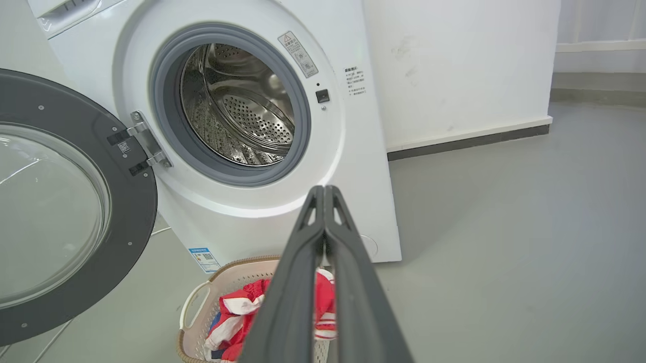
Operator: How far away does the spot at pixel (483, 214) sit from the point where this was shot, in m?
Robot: About 0.759m.
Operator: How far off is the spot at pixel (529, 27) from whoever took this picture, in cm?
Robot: About 83.1cm.
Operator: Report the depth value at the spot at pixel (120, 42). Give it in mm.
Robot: About 445mm.
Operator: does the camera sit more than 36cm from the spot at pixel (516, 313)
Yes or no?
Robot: Yes.
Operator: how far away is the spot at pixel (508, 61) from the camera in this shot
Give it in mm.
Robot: About 897mm.
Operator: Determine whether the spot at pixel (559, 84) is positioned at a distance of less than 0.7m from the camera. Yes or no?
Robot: No.
